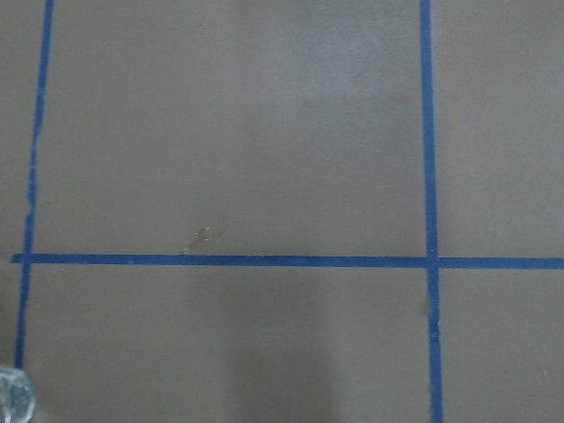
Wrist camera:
- How far does the camera sit from pixel (x=376, y=12)? [centimeters] A rough figure will do. Use a full sentence.
- Pixel (x=376, y=12) appears at a camera distance of 44 centimeters.
- Along the viewing direction, how far away is pixel (x=66, y=202)? [centimeters] A rough figure will do. Use a full sentence.
- Measured from the camera, pixel (x=66, y=202) is 46 centimeters away.
- How far do you reckon pixel (x=376, y=12) is from pixel (x=481, y=183)? [centimeters] A rough figure will do. Use a full sentence.
- The direct distance between pixel (x=376, y=12) and pixel (x=481, y=183) works out to 20 centimeters.
- what is distance of pixel (x=446, y=194) to the camera
[centimeters] A rough figure will do. Use a full sentence.
- From the viewpoint of this photo, pixel (x=446, y=194) is 41 centimeters away.
- Checking: how far is pixel (x=215, y=362) from my camera right now? [centimeters] A rough figure will do. Use a full sentence.
- Relative to the camera, pixel (x=215, y=362) sits at a depth of 42 centimeters.
- Between pixel (x=267, y=285) and pixel (x=14, y=39), which is nearer the lens? Use a full sentence.
- Between pixel (x=14, y=39) and pixel (x=267, y=285), the one that comes first in depth is pixel (x=267, y=285).
